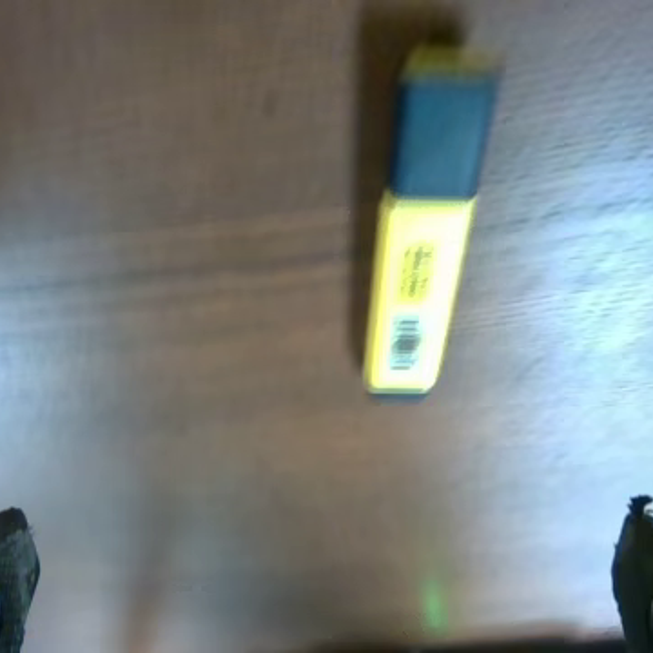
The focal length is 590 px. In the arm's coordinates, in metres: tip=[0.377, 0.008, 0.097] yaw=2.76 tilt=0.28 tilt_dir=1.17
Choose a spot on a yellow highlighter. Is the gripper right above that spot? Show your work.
Yellow highlighter: at (450, 75)
Going straight down, the gripper lands at: (331, 206)
Gap right in the picture ~ 0.027 m
Gap up in the picture ~ 0.044 m
Picture right, in the arm's axes = (cos(yaw), sin(yaw)) = (cos(2.76), sin(2.76)) = (-0.928, 0.372)
Picture up, in the arm's axes = (-sin(yaw), cos(yaw)) = (-0.372, -0.928)
Move = gap right * picture right + gap up * picture up = 0.027 * (-0.928, 0.372) + 0.044 * (-0.372, -0.928) = (-0.041, -0.031) m
Target = tip + move = (0.377, 0.008) + (-0.041, -0.031) = (0.336, -0.023) m
Distance to move = sqrt((-0.041)**2 + (-0.031)**2) = 0.051 m
Lined up (within 0.02 m)? 0.051 >= 0.02, so no
